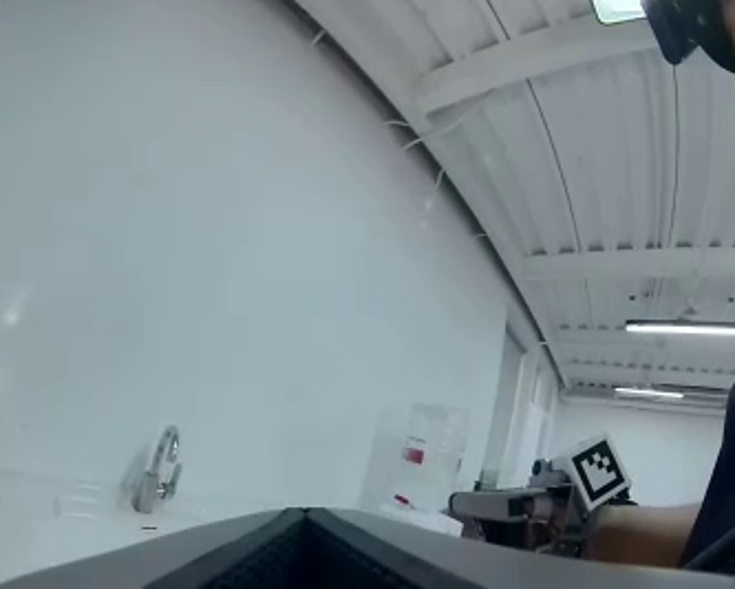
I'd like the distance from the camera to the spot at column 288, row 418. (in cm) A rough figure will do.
Around 115 centimeters.

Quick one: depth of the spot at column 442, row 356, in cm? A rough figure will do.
Looks like 216 centimeters.

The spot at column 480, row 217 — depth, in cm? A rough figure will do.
It's roughly 249 centimeters from the lens.

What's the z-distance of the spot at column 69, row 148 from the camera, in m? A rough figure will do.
0.66 meters from the camera.

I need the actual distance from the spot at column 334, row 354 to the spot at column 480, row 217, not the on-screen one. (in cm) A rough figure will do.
It comes to 169 centimeters.

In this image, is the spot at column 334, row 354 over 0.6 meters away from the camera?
Yes.

